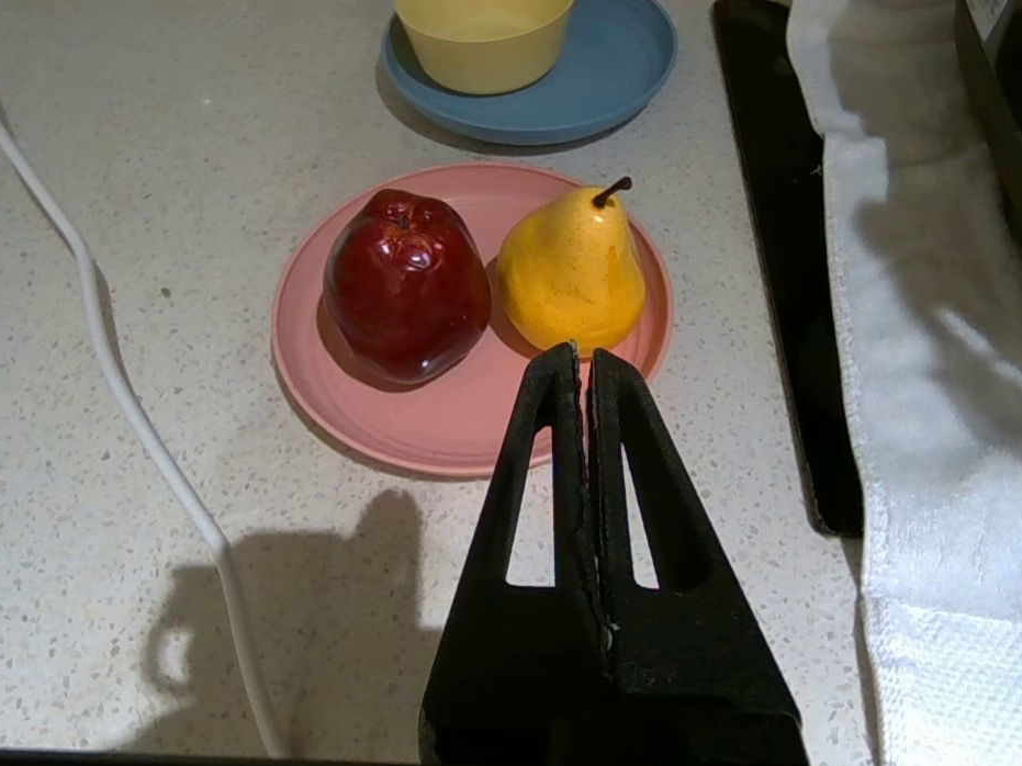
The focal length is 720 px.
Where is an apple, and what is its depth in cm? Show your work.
Position in the image: (407, 300)
Edge pixels: (358, 213), (457, 361)
Size in pixels = sqrt((457 - 358)^2 + (361 - 213)^2) = 178 px
Physical size ≈ 8.1 cm
Depth = focal length * physical size / size in pixels = 720 * 8.1 / 178 = 32.8 cm
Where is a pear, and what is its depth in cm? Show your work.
Position in the image: (569, 267)
Edge pixels: (499, 281), (637, 263)
Size in pixels = sqrt((637 - 499)^2 + (281 - 263)^2) = 139 px
Physical size ≈ 6.6 cm
Depth = focal length * physical size / size in pixels = 720 * 6.6 / 139 = 34.2 cm
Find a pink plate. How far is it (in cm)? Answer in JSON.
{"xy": [427, 429], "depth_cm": 35.1}
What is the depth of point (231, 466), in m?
0.346
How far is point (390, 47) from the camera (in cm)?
49.9
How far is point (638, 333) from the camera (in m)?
0.373
